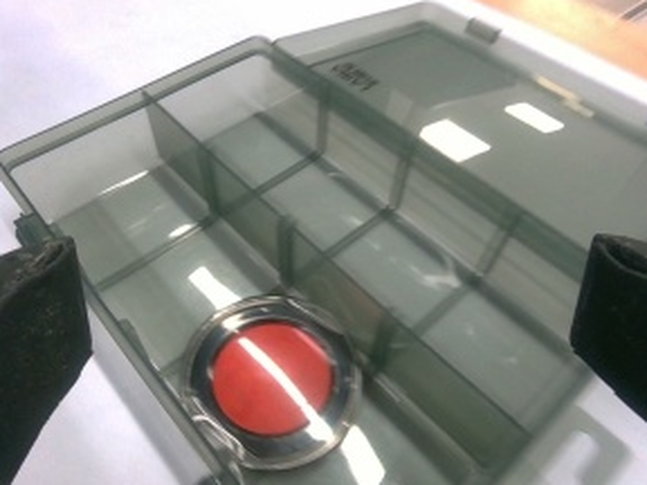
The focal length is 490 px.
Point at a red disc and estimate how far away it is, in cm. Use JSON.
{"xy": [272, 373], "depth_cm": 17.2}
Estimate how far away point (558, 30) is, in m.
0.340
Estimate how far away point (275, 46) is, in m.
0.228
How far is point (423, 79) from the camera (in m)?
0.280
